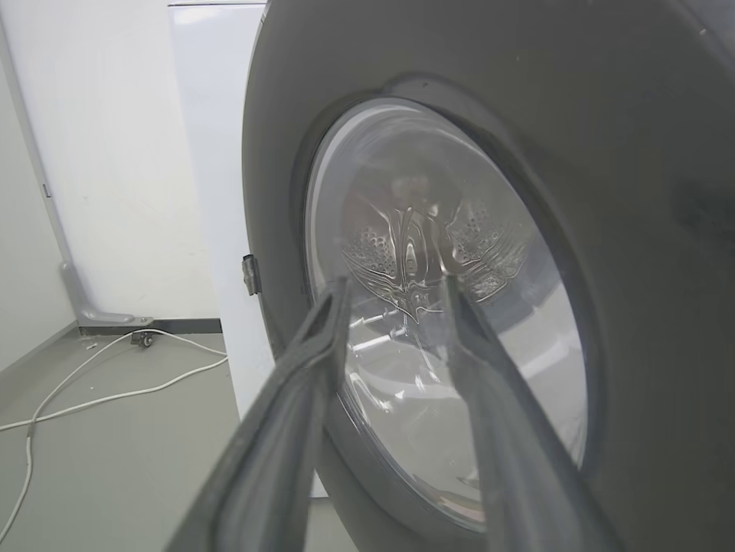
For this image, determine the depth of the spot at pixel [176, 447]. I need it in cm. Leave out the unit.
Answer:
82.1
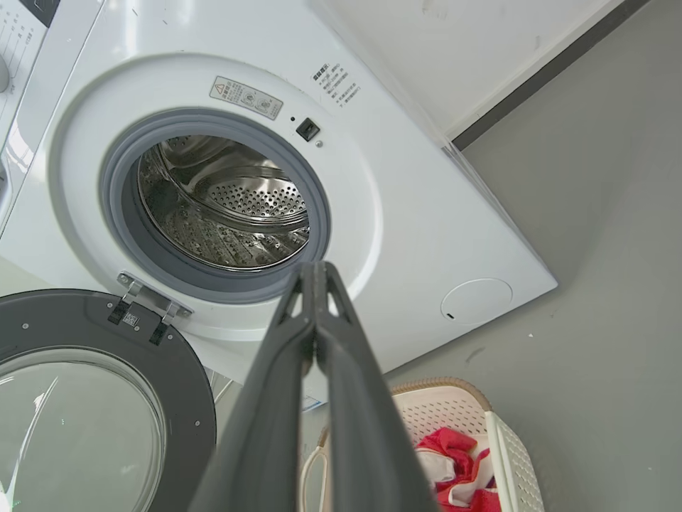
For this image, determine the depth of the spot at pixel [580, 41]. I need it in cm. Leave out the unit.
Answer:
87.6
